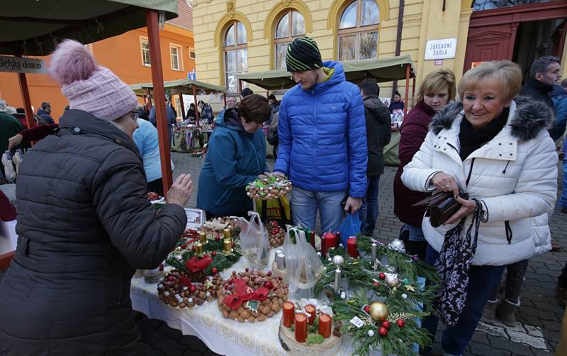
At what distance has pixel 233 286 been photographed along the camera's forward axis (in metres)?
1.46

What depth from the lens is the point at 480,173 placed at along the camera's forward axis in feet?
4.91

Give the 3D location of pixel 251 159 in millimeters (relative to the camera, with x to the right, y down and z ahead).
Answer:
(-264, -151, 2465)

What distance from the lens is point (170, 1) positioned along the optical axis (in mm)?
2182

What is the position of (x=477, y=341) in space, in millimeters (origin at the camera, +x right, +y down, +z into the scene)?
(1469, 1238, 2234)

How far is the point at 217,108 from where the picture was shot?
14.0 metres

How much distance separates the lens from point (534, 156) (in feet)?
4.63

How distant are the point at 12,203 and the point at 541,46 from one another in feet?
44.9

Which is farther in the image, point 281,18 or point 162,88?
point 281,18

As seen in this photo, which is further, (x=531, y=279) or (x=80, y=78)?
(x=531, y=279)

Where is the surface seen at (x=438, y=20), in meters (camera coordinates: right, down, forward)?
(4.37, -4.45, 8.32)

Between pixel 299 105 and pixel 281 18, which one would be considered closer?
pixel 299 105

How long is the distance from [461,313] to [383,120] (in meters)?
2.36

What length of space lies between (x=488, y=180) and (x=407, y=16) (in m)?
9.25

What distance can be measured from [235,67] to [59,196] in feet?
42.5

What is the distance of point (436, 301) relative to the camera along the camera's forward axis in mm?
1647

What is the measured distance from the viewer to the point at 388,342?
1.08m

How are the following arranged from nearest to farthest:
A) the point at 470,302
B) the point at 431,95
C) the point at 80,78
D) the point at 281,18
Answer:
the point at 80,78
the point at 470,302
the point at 431,95
the point at 281,18

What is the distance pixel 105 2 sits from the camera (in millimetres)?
2373

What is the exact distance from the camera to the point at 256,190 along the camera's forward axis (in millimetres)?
1981

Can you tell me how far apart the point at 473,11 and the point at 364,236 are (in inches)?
374

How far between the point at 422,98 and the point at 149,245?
6.92 feet

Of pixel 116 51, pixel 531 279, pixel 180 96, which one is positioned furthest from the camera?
pixel 116 51
